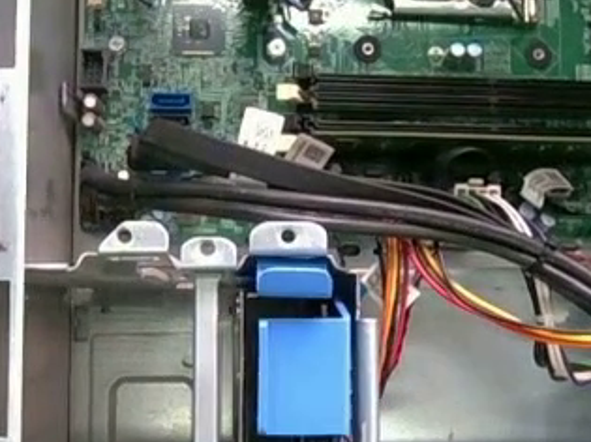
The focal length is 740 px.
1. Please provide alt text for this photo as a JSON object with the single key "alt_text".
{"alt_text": "Interior of a computer with a green circuit board, black and multicoloured cables, metal brackets and a blue plastic part."}
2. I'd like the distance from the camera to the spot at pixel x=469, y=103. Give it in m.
0.312 m.
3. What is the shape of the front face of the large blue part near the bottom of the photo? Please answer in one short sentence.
Its front face is roughly rectangular.
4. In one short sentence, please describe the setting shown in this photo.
The photo shows the inside of an open computer chassis.
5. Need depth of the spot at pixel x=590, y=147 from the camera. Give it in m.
0.294 m.
